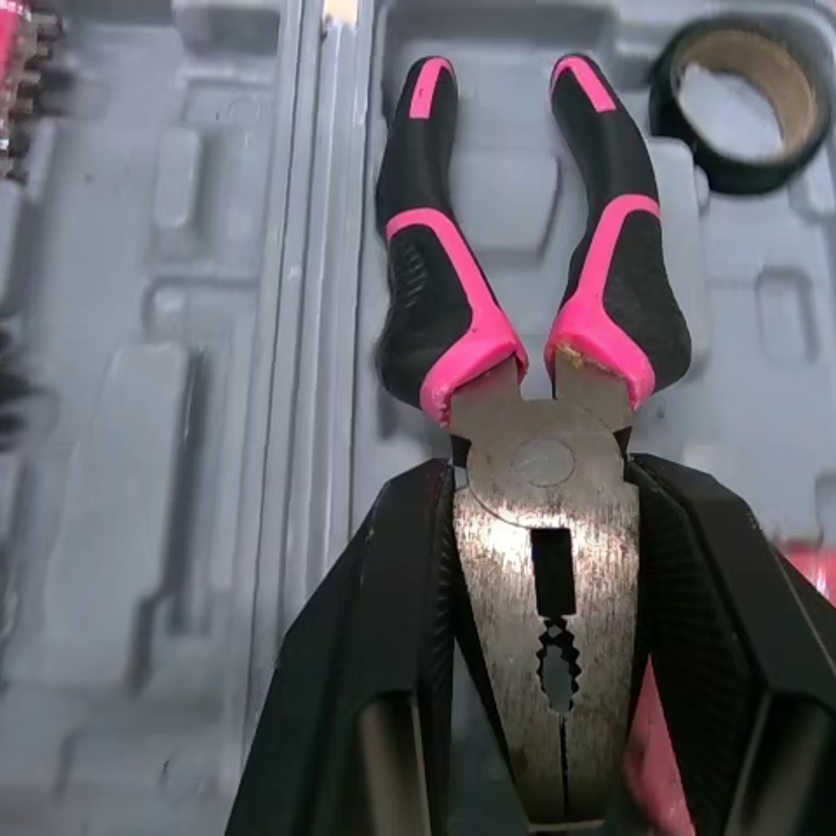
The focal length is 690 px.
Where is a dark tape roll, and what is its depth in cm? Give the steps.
Location: (742, 47)
Endpoints: (672, 42), (804, 166)
Span in pixels = √((804 − 672)² + (166 − 42)²) = 181 px
Physical span ≈ 4.2 cm
Depth = focal length × physical span / span in pixels = 690 × 4.2 / 181 = 16.0 cm
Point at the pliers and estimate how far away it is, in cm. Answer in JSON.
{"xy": [547, 509], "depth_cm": 8.3}
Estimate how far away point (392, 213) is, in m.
0.124
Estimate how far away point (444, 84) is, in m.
0.149
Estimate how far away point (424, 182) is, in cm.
12.8
